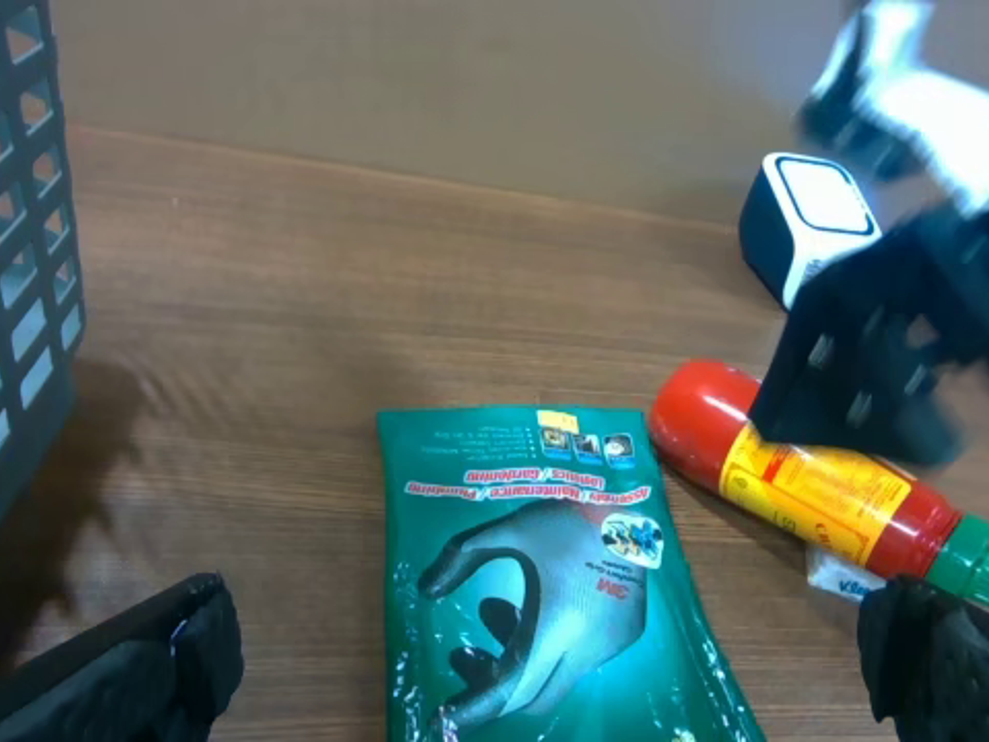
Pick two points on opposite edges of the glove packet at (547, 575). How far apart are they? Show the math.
Physical size ≈ 12.4 cm
Edges: (388, 580), (686, 572)
Size in pixels = √((686 - 388)² + (580 - 572)²) = 298 px
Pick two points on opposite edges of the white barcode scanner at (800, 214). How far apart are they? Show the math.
Physical size ≈ 10.7 cm
Edges: (746, 259), (848, 176)
Size in pixels = √((848 - 746)² + (259 - 176)²) = 132 px
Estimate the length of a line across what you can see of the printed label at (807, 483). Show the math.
Physical size ≈ 7.1 cm
Edges: (735, 447), (886, 523)
Size in pixels = √((886 - 735)² + (523 - 447)²) = 169 px
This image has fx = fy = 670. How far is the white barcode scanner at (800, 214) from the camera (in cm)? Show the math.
Distance = focal length · physical size / size in pixels = 670 · 10.7 / 132 = 54.3 cm
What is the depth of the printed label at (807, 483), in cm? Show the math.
Distance = focal length · physical size / size in pixels = 670 · 7.1 / 169 = 28.1 cm
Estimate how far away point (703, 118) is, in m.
0.58
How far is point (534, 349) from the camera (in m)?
0.42
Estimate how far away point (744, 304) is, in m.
0.53
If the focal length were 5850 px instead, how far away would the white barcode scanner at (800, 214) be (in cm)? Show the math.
Distance = focal length · physical size / size in pixels = 5850 · 10.7 / 132 = 474.2 cm
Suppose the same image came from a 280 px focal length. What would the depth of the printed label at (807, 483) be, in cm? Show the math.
Distance = focal length · physical size / size in pixels = 280 · 7.1 / 169 = 11.8 cm
